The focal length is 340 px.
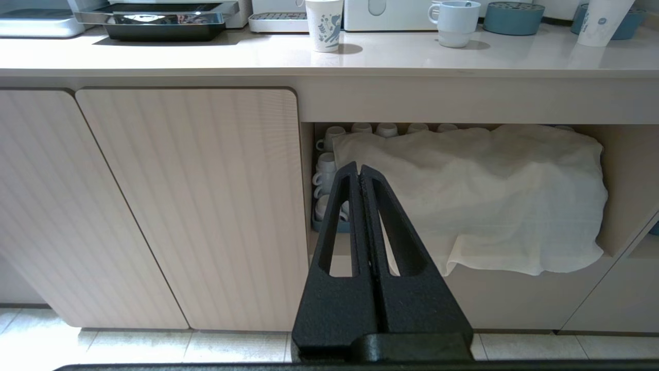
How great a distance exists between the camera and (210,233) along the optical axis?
2.688 feet

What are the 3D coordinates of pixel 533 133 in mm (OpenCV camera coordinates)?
(577, -156, 942)

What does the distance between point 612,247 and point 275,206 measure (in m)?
0.89

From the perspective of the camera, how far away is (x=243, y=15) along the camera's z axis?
77.6cm

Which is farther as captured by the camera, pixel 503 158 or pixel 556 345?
pixel 556 345

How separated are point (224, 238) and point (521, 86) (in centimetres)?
71.8

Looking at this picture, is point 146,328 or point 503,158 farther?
point 146,328

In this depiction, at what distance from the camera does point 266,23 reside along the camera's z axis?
0.74 m

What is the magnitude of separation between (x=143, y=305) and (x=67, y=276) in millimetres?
222

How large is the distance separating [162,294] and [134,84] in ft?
2.15

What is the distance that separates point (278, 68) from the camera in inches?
22.71

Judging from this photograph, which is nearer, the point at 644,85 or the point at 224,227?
the point at 644,85

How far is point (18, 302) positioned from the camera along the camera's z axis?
4.063 feet

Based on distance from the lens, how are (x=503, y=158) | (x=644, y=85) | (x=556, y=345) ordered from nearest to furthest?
(x=644, y=85) < (x=503, y=158) < (x=556, y=345)

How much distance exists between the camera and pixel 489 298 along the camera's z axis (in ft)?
3.23

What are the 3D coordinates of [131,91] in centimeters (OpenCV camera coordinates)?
(-36.1, -17.6, 60.2)

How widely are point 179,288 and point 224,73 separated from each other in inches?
26.68

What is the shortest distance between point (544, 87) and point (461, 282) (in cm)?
56.8

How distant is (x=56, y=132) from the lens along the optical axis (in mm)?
659

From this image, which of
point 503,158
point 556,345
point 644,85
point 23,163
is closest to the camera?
point 644,85

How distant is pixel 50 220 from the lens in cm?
81.7

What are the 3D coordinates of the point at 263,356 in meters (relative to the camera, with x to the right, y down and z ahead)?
(-0.214, 0.543, 1.069)

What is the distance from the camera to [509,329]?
1.10 meters
